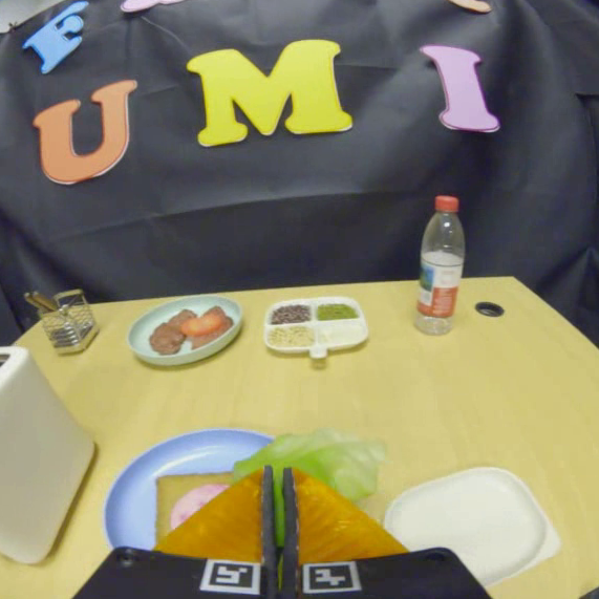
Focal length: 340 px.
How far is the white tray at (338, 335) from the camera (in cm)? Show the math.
Physical size ≈ 16.2 cm
Opposite edges: (263, 327), (367, 327)
Apparent size = 367 − 263 = 104 px
Distance = focal length × physical size ÷ apparent size = 340 × 16.2 ÷ 104 = 53.0 cm
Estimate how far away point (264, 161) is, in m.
0.669
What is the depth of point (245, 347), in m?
0.513
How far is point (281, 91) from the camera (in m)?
0.580
